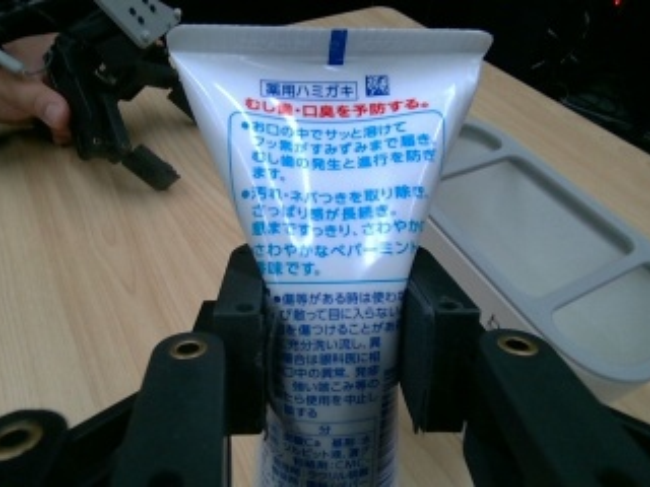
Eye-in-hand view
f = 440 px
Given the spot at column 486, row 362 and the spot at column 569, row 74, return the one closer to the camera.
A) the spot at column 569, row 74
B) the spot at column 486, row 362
B
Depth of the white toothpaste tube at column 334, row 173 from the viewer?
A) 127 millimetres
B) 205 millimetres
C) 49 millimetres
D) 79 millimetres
D
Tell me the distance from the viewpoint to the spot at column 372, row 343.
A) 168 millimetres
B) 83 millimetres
B
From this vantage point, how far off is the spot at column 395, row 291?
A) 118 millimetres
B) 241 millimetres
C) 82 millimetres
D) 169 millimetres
C
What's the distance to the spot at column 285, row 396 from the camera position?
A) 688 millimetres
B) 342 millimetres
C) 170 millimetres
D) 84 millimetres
D
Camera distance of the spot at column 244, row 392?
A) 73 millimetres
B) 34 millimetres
A
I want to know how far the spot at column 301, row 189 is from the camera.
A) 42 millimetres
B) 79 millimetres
B
